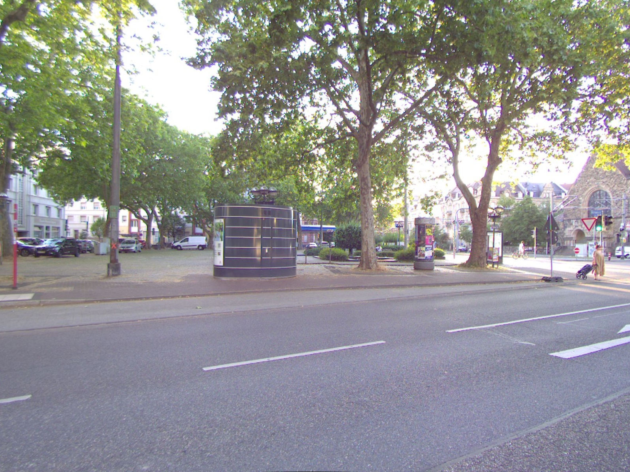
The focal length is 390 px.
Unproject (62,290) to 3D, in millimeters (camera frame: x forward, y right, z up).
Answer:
(10763, -7064, -1470)

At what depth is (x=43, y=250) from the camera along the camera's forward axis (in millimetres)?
28320

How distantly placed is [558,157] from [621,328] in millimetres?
22157

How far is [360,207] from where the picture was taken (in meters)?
19.9

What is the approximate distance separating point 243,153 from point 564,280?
1702cm

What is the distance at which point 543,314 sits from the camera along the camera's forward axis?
27.3 ft

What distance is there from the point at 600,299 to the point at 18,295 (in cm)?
1558

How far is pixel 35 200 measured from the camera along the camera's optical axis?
60713 mm

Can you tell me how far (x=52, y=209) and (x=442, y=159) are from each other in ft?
216

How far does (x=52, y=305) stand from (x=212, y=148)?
1124 cm

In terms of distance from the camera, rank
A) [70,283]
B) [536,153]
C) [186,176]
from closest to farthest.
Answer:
[70,283]
[536,153]
[186,176]

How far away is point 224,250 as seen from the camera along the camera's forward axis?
14448 mm

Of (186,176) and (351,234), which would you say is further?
(186,176)

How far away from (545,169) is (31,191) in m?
68.6

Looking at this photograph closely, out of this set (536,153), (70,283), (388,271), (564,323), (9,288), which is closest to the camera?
(564,323)

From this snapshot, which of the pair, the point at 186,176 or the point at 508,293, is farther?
the point at 186,176

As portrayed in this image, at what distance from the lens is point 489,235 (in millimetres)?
29421

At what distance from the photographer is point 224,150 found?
2152cm

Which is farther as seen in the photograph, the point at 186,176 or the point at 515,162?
the point at 186,176

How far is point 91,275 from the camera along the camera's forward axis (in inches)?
563

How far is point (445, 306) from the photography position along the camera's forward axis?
9584 mm

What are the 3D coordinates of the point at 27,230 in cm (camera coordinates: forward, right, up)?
(5865, -4380, 76)

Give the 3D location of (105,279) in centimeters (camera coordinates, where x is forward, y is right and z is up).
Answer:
(1330, -722, -143)
